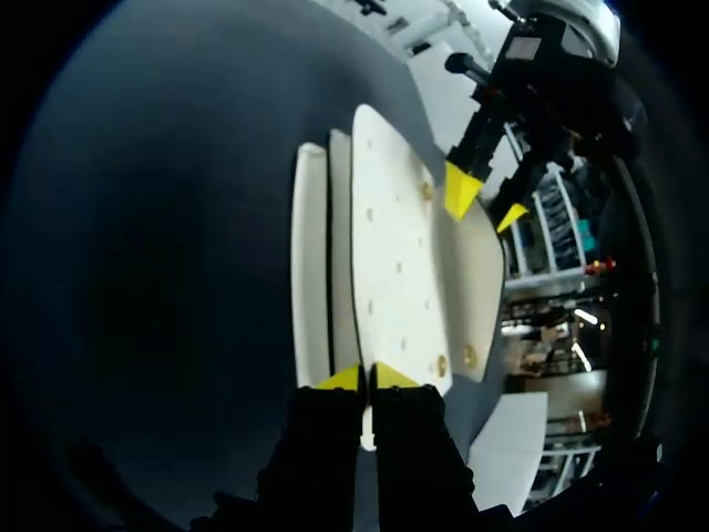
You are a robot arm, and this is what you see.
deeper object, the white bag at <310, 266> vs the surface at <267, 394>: white bag at <310, 266>
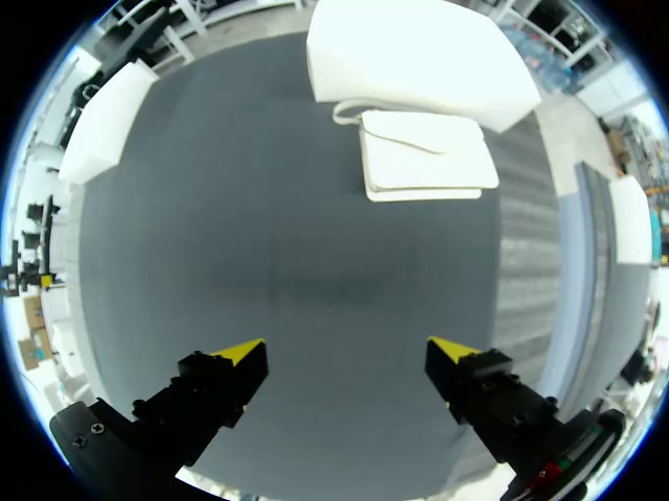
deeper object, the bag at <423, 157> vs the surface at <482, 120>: surface at <482, 120>
